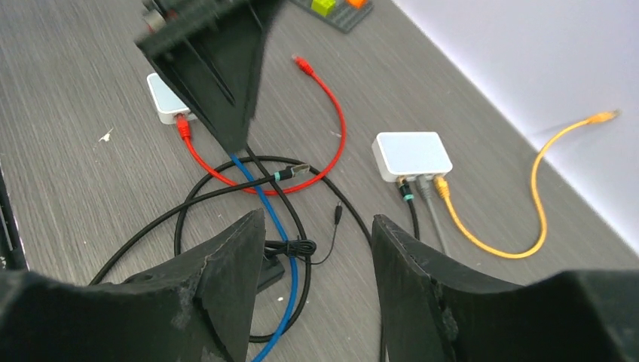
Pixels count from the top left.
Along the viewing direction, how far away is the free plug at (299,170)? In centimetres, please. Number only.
40.0
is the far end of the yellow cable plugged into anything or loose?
the far end of the yellow cable is loose, lying out to the right.
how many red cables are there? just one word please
one
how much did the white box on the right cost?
i can't tell what the white box cost from a photo.
